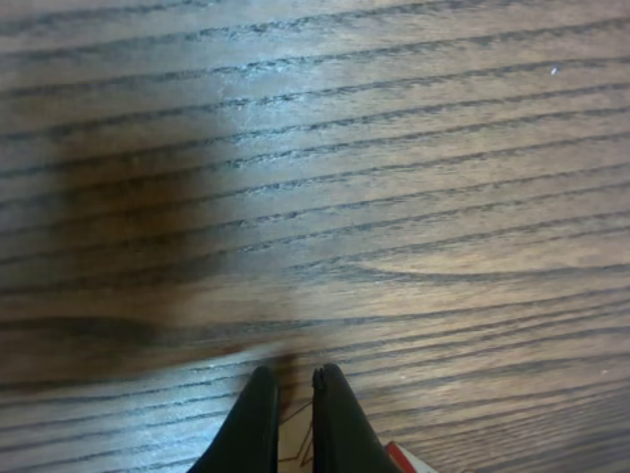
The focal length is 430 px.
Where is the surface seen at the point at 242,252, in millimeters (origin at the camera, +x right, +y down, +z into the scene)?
(-18, 4, 103)

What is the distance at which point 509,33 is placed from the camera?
11.5cm

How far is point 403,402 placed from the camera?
0.413 feet

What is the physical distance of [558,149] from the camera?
127 millimetres

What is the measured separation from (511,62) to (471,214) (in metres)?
0.042

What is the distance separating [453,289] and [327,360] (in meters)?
0.041

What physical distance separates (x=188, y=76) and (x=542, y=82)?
0.095 metres

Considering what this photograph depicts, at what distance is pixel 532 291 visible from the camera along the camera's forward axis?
0.133 meters

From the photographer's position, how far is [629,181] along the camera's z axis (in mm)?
137

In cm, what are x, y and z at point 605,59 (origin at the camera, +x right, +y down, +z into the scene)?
(8.3, -5.1, 12.6)

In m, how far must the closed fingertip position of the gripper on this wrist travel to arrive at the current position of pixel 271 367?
0.016

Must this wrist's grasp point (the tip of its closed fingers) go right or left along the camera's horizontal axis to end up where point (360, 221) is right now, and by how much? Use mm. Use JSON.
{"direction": "right", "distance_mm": 18}

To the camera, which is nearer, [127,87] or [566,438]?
[127,87]

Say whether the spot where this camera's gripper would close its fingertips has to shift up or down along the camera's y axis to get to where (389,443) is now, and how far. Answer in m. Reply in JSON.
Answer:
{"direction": "down", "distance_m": 0.027}

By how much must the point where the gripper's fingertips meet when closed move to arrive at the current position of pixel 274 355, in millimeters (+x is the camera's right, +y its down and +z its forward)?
(-4, -3, 15)

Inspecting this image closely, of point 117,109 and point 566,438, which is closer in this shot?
point 117,109

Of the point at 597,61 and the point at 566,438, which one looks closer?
the point at 597,61

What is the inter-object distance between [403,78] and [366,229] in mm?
39

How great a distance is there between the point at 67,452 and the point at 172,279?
0.161ft

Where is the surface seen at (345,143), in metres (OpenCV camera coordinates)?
(0.007, -0.023, 0.106)

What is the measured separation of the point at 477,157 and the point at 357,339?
5.9 centimetres

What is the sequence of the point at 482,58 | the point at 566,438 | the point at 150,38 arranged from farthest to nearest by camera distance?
the point at 566,438, the point at 482,58, the point at 150,38

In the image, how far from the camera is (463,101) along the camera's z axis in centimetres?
11.4

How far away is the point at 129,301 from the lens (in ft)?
0.316

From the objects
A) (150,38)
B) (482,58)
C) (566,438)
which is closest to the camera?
(150,38)

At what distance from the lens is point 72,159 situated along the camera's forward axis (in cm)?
8.8

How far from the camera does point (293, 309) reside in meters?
0.110
